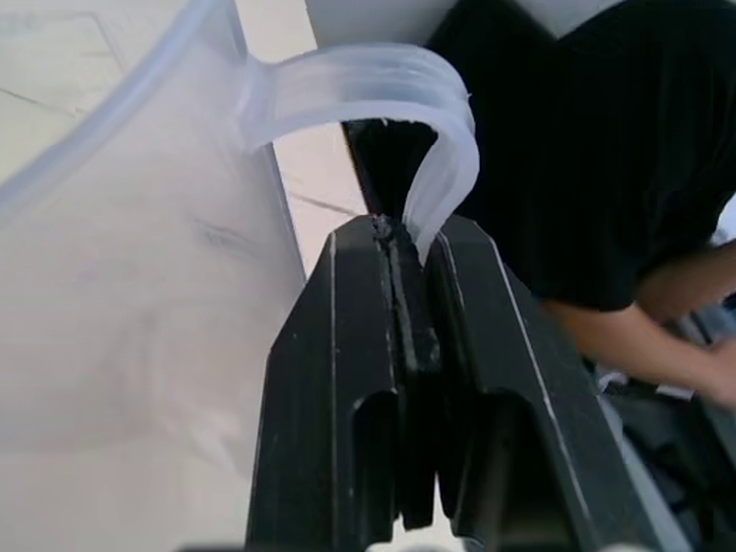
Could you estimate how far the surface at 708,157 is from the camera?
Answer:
About 25.4 inches.
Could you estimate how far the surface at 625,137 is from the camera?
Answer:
About 25.1 inches.
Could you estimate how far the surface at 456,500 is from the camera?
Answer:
About 2.6 inches.
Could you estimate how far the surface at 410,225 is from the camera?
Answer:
About 3.0 inches.
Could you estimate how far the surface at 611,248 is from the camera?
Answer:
About 26.8 inches.
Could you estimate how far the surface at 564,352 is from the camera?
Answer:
About 2.5 inches.
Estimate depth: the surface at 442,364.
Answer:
About 2.5 inches.
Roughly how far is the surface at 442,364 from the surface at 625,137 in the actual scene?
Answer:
About 26.1 inches.
